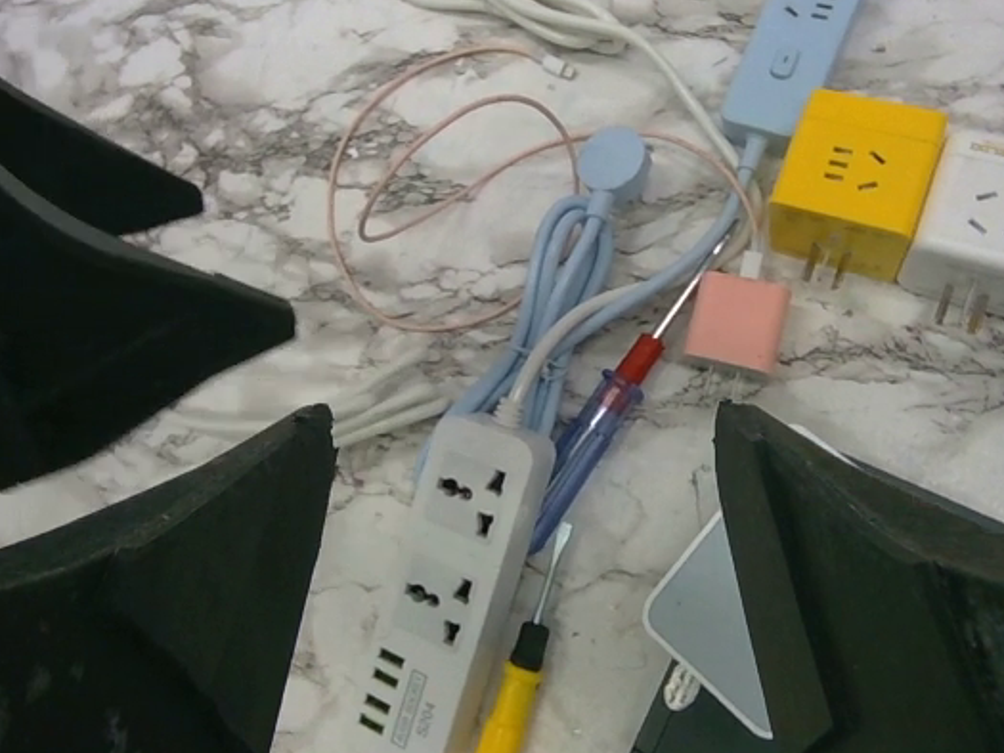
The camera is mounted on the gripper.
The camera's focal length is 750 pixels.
Q1. When the white power strip is pulled away from the yellow cube socket, which side of the white power strip goes last, right or left? Answer in JSON.
A1. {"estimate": "right"}

Q2. Scanning this photo from bottom to top, which of the yellow cube socket or the white power strip do you reach last? Answer in JSON.
A2. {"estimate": "the yellow cube socket"}

Q3. Counting objects from the left edge of the photo, would the yellow cube socket be counted before the white power strip? Answer in JSON.
A3. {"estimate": "no"}

Q4. If this image loads line by line from the top down, which of the yellow cube socket or the white power strip appears on screen first? Answer in JSON.
A4. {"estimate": "the yellow cube socket"}

